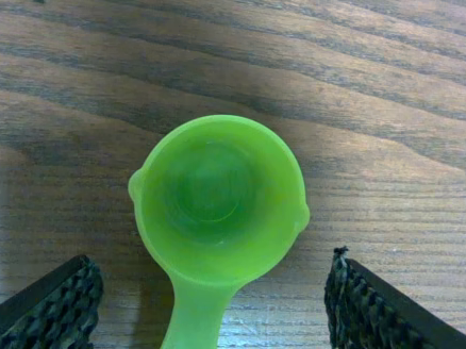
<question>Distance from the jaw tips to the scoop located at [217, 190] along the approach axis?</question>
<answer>Approx. 0.9 inches</answer>
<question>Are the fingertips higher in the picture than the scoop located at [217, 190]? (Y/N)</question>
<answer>N</answer>
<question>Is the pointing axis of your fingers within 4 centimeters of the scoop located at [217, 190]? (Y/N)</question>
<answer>Y</answer>
